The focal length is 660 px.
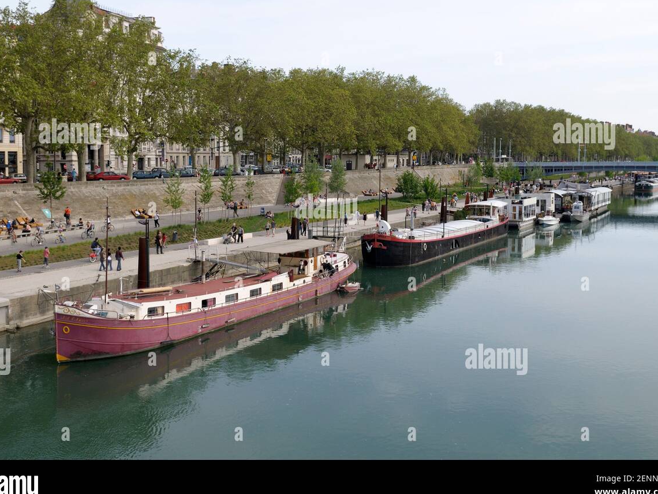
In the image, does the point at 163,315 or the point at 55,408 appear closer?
the point at 55,408

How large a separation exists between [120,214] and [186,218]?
20.5 ft

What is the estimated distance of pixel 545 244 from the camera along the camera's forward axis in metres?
79.8

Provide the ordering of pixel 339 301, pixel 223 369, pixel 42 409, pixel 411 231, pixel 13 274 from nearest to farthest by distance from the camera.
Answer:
pixel 42 409 < pixel 223 369 < pixel 13 274 < pixel 339 301 < pixel 411 231

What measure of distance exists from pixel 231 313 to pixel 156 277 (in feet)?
19.7

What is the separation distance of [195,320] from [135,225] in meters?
24.4

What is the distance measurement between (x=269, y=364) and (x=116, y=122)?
39.0 m

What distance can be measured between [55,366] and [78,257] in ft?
50.4

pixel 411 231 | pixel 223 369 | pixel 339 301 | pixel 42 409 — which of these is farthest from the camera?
pixel 411 231

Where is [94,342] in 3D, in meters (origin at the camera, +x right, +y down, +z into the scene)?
(-11.43, 4.66, 32.40)

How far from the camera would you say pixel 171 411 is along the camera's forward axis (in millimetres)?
28036

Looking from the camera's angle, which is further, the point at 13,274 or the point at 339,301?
the point at 339,301

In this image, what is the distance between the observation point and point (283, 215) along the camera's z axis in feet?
235

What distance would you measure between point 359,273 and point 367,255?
282 cm

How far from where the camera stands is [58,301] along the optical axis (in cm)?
3483

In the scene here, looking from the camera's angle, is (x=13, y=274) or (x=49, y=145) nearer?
(x=13, y=274)

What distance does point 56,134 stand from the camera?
201ft

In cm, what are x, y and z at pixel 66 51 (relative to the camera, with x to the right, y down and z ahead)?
(-2391, -1774, 6009)

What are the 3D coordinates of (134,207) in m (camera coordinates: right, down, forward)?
(-19.40, -3.97, 66.05)

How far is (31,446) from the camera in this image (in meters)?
24.7

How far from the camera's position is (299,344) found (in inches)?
1490

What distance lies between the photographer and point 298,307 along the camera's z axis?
4541cm

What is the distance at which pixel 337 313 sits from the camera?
4502 centimetres
